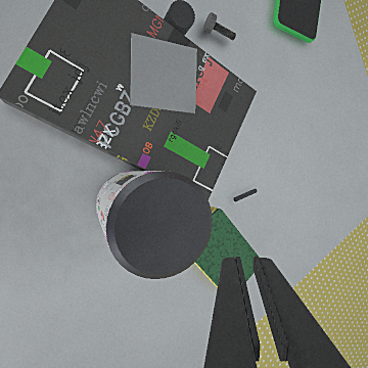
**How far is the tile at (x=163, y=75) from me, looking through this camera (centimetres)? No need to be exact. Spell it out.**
twenty-five centimetres

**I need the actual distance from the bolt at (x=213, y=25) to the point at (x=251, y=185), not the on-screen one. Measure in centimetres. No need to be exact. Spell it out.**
eighteen centimetres

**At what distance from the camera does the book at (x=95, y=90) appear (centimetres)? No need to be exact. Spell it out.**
twenty-four centimetres

